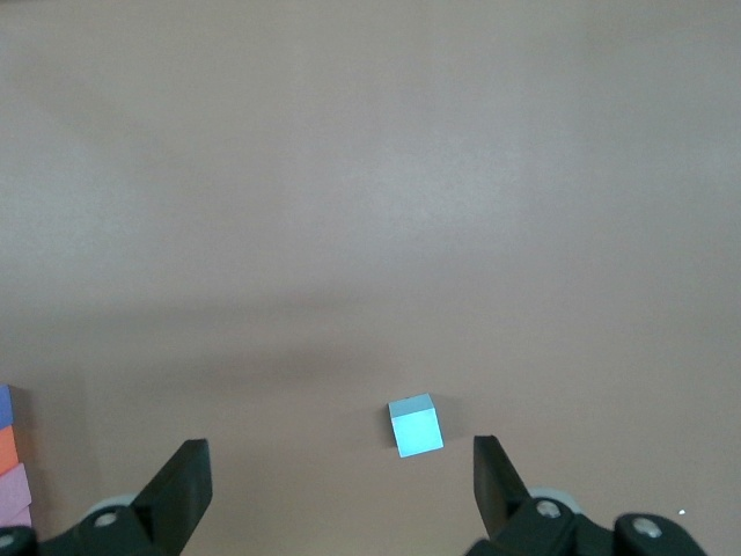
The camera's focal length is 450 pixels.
> how wide the light blue cube located at (415, 423) is?
Options: 2.4 in | 0.7 in | 4.4 in | 1.3 in
2.4 in
> Give me the range from the camera to the light blue cube located at (415, 423).
Options: 8.0 in | 14.0 in | 42.6 in | 24.4 in
24.4 in
